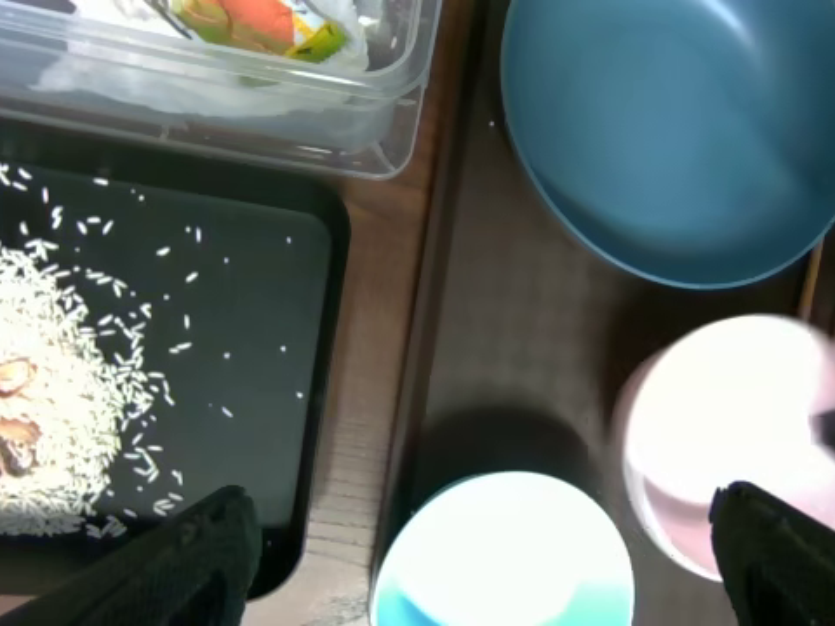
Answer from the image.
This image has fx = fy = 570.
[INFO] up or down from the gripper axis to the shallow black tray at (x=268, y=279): down
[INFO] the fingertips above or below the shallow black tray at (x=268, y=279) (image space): below
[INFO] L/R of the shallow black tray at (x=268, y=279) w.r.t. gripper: left
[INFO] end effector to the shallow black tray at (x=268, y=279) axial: 0.188 m
